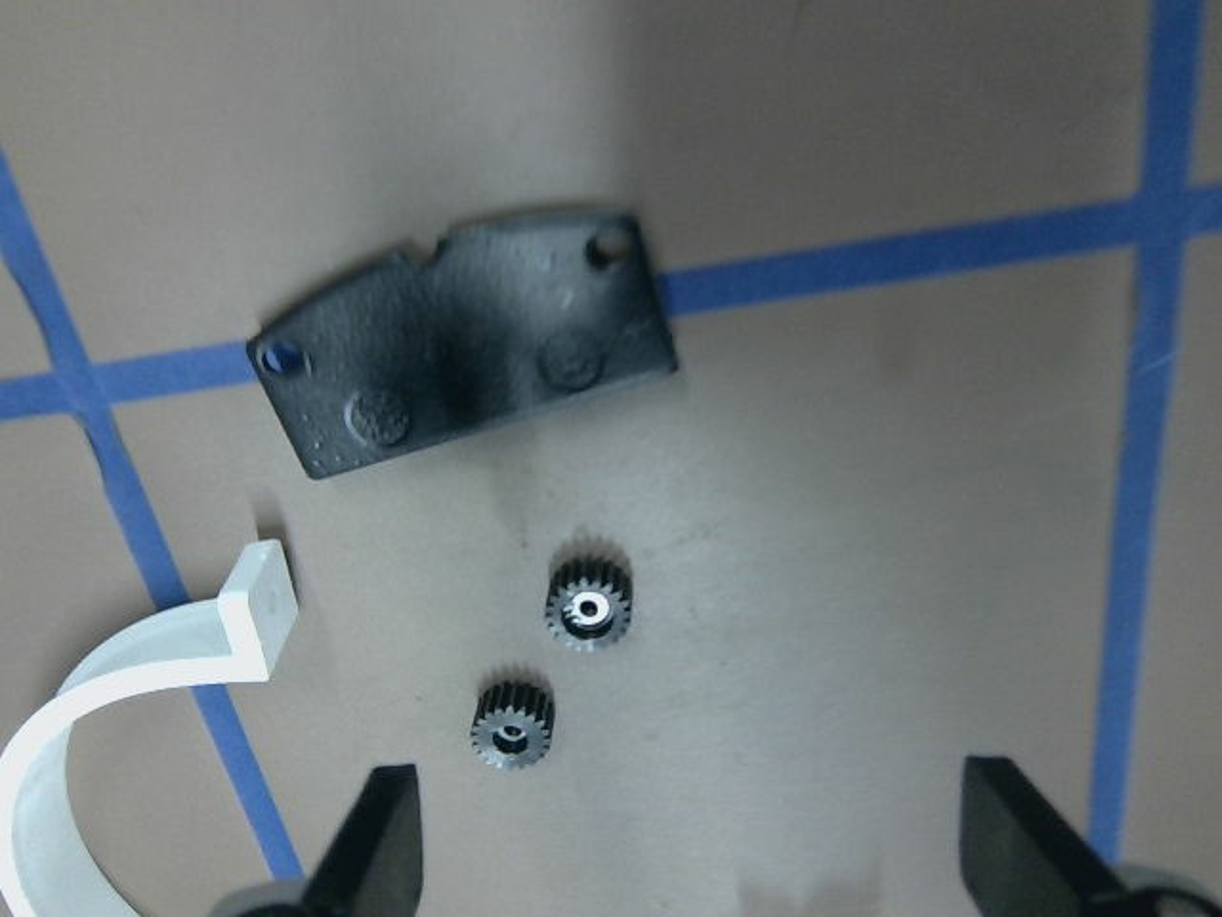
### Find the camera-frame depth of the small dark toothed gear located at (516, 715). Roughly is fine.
230 mm.

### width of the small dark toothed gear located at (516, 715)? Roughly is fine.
21 mm.

